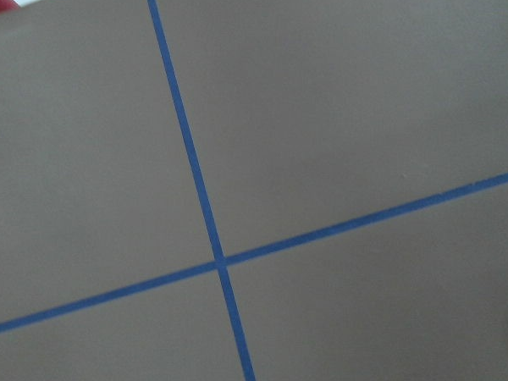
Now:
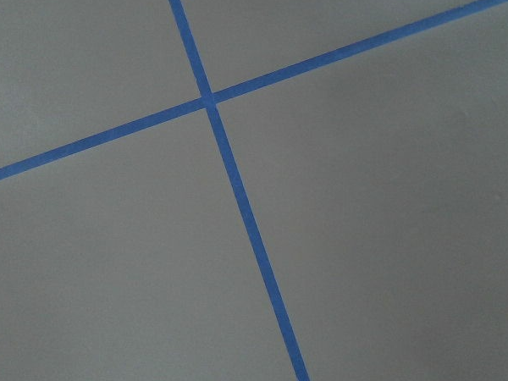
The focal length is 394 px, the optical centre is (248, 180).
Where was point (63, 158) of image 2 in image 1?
[94, 306]
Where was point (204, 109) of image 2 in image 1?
[216, 270]
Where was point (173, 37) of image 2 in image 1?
[194, 207]
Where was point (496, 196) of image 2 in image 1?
[476, 370]
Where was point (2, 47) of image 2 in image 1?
[55, 208]
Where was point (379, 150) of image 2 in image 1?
[368, 318]
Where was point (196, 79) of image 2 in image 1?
[211, 244]
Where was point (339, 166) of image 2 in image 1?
[332, 330]
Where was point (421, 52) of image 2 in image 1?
[404, 231]
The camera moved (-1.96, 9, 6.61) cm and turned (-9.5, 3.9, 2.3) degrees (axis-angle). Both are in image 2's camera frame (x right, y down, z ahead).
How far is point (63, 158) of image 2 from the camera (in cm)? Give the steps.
Match in image 1: (94, 306)
Lens distortion: small
With the camera's turn undone = (94, 306) rotated by (9.5, -3.9, -2.3) degrees = (73, 246)
Parallax in y = 246 - 158 = 88 px
Pixels from centre = 246 - 180 = 66 px
Depth = (focal length · move down - pixels from centre · move ahead) / parallax = (394 · 9 - 66 · 6.61) / 88 = (3546 - 436.26) / 88 = 3109.74 / 88 = 35.3 cm
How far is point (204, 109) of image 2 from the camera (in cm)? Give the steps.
Match in image 1: (216, 270)
Lens distortion: small
With the camera's turn undone = (216, 270) rotated by (9.5, -3.9, -2.3) degrees = (192, 205)
Parallax in y = 205 - 109 = 96 px
Pixels from centre = 205 - 180 = 25 px
Depth = (focal length · move down - pixels from centre · move ahead) / parallax = (394 · 9 - 25 · 6.61) / 96 = (3546 - 165.25) / 96 = 3380.75 / 96 = 35.2 cm
